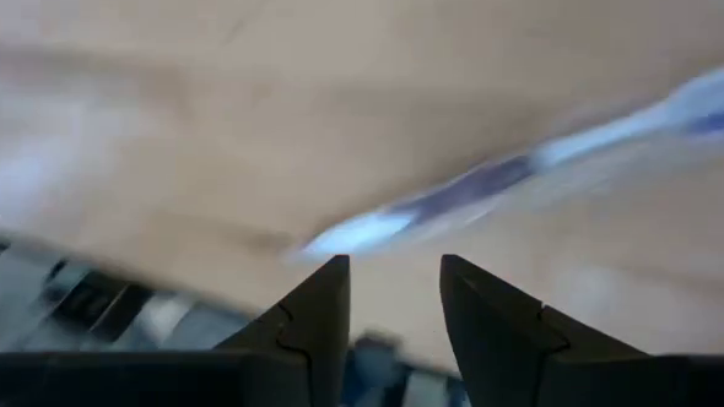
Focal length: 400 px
depth to the spot at (x=111, y=172):
0.259 meters
depth at the spot at (x=369, y=129):
0.161 meters
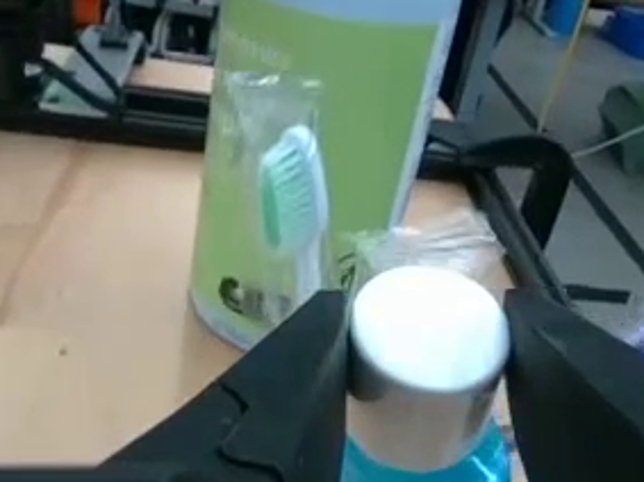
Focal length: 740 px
depth to the spot at (x=485, y=173):
0.576 meters
depth at the spot at (x=128, y=119):
0.544 meters
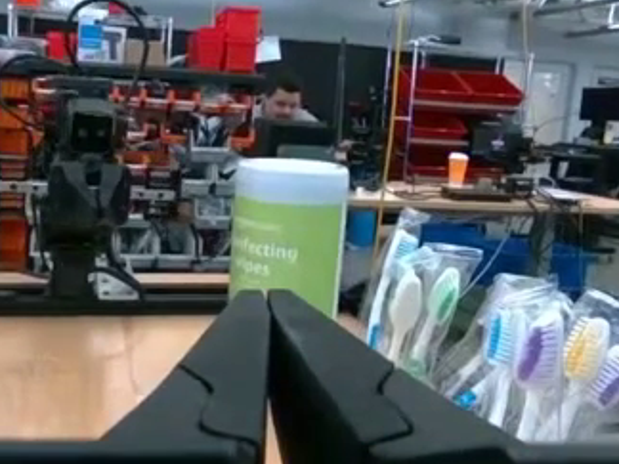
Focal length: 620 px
depth to the spot at (x=115, y=325):
0.707 meters
depth at the spot at (x=308, y=256):
0.563 meters
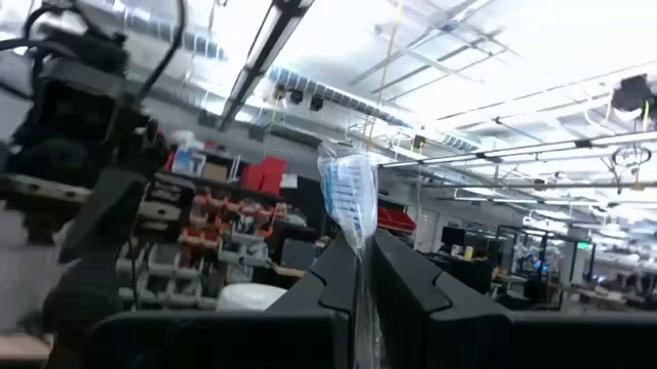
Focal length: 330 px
depth to the spot at (x=213, y=256):
2.109 meters
depth at the spot at (x=106, y=74):
0.266 meters
